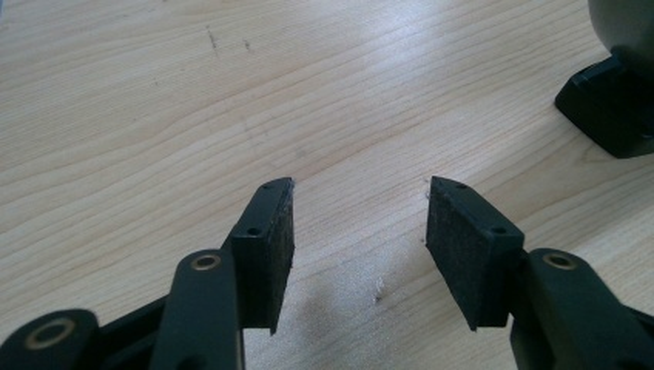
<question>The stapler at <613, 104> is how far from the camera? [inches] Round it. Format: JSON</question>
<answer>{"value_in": 6}</answer>
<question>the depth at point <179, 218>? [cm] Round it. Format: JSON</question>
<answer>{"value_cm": 16}</answer>
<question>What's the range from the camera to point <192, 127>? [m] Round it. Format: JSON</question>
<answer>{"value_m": 0.19}</answer>
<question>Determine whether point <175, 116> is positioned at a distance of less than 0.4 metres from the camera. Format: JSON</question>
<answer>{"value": true}</answer>
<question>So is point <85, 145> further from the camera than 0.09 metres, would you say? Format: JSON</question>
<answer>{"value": true}</answer>
